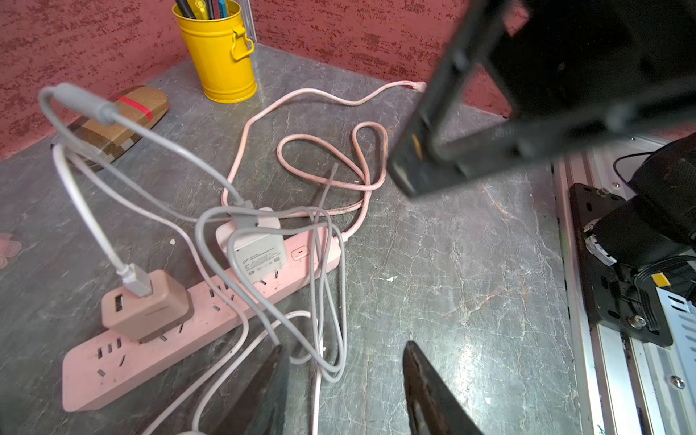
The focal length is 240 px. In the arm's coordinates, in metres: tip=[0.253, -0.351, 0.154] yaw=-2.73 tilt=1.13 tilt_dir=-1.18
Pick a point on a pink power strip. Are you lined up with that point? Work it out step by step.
Pink power strip: at (112, 361)
Where the gripper would land if lowered straight down: (335, 389)
Error right in the picture ≈ -0.172 m
Error up in the picture ≈ 0.013 m
Picture right, in the arm's axes = (cos(yaw), sin(yaw)) = (cos(-2.73), sin(-2.73)) = (-0.916, -0.400)
Picture up, in the arm's axes = (-sin(yaw), cos(yaw)) = (0.400, -0.916)
Move = error right × picture right + error up × picture up = -0.172 × (-0.916, -0.400) + 0.013 × (0.400, -0.916) = (0.163, 0.057) m
Goal = tip + move = (0.253, -0.351) + (0.163, 0.057) = (0.416, -0.294) m
Distance to move = √(0.163² + 0.057²) = 0.173 m
Lined up (within 0.02 m)? 0.173 ≥ 0.02, so no
